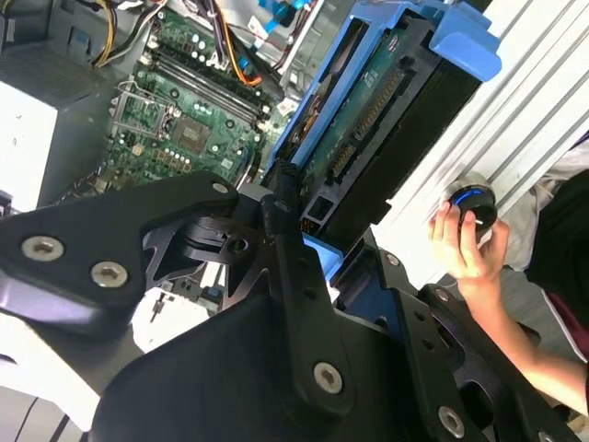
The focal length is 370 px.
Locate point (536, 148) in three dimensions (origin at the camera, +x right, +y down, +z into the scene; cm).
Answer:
(32.5, -9.4, 48.2)

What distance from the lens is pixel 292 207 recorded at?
0.391 feet

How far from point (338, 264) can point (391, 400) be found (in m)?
0.059

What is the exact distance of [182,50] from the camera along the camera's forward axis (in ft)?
1.351

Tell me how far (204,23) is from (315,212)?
1.211 ft

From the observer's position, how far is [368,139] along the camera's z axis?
11.2 centimetres

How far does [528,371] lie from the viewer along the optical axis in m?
0.657

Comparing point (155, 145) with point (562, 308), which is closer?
point (155, 145)

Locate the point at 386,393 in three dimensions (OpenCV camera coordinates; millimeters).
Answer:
(19, 35, 74)

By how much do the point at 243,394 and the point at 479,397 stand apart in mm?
68

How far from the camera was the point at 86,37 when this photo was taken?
41.9cm

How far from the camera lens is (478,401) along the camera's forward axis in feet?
0.309

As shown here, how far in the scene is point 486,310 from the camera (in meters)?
0.599

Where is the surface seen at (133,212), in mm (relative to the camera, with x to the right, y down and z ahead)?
(-36, -2, 83)

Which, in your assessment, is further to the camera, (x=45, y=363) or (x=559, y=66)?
(x=559, y=66)

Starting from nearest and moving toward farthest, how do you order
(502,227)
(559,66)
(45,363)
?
(45,363), (559,66), (502,227)

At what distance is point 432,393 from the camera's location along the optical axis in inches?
2.81

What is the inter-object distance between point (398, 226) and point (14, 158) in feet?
1.576

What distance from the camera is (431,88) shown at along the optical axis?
9.9cm

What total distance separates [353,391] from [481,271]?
19.88 inches

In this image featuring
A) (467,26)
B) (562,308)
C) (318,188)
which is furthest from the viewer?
(562,308)

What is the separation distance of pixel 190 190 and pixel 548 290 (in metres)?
0.964

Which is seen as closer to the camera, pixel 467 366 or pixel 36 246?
pixel 36 246
